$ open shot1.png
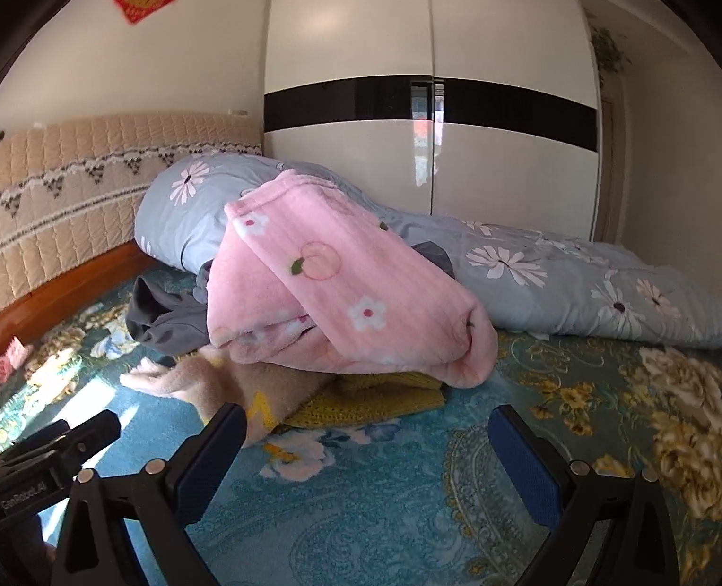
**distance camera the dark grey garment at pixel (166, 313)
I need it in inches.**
Around 13.9 in.

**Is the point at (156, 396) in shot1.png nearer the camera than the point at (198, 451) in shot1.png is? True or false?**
false

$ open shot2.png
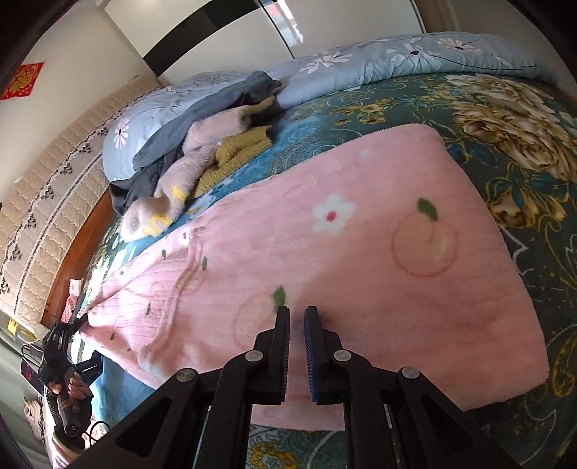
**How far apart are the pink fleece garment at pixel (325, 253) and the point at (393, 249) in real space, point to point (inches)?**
1.8 in or so.

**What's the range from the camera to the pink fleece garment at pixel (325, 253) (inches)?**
The camera is 5.8 in from the pink fleece garment at pixel (325, 253).

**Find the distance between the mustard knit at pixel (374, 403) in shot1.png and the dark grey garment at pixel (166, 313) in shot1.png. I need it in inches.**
Estimated: 12.5 in.

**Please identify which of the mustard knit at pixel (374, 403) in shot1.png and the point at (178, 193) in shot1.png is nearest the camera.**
The mustard knit at pixel (374, 403) in shot1.png, it seems.

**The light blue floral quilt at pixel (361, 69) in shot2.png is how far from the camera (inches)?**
The light blue floral quilt at pixel (361, 69) in shot2.png sits about 14.6 in away.

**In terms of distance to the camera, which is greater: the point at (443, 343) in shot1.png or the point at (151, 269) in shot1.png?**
The point at (151, 269) in shot1.png.

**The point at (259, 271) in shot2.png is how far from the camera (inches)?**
Somewhere near 6.5 in.

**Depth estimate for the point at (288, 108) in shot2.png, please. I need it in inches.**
Close to 18.9 in.

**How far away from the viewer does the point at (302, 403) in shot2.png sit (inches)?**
Around 4.3 in.

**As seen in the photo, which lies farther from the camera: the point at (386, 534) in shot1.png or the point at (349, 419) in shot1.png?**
The point at (349, 419) in shot1.png.

